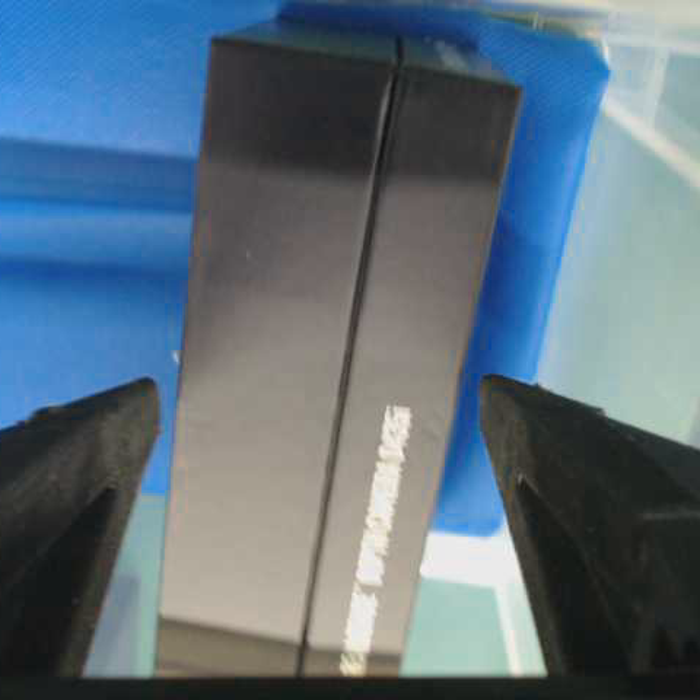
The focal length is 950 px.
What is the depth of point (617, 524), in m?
0.094
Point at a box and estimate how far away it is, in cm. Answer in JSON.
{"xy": [343, 292], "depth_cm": 16.8}
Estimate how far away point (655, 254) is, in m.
0.197
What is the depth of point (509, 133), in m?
0.155
